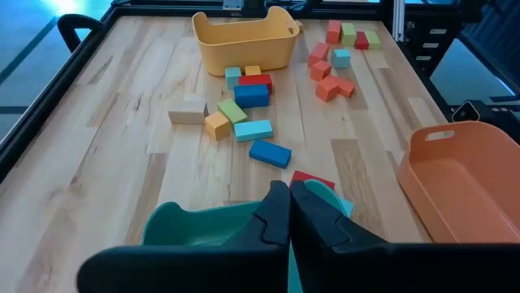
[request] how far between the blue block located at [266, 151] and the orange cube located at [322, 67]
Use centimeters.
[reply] 23.6
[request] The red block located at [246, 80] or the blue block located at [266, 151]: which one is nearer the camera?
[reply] blue block
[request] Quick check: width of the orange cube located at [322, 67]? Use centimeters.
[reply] 4.0
